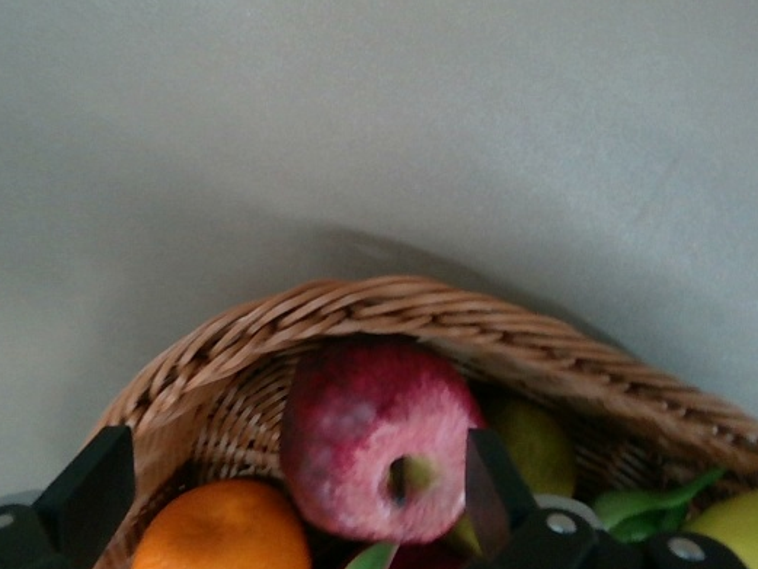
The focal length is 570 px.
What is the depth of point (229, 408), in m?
0.254
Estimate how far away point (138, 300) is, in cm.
25.7
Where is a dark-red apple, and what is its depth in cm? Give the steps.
Location: (381, 438)
Edges: (354, 538), (402, 340)
Size in the image = sqrt((402 - 354)**2 + (538 - 340)**2) = 204 px
True size ~ 6.7 cm
Depth = focal length * true size / size in the image = 570 * 6.7 / 204 = 18.7 cm
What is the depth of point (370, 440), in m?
0.179
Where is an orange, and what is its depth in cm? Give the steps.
Location: (221, 539)
Edges: (143, 534), (304, 534)
Size in the image = 304 - 143 = 161 px
True size ~ 6.5 cm
Depth = focal length * true size / size in the image = 570 * 6.5 / 161 = 23.0 cm
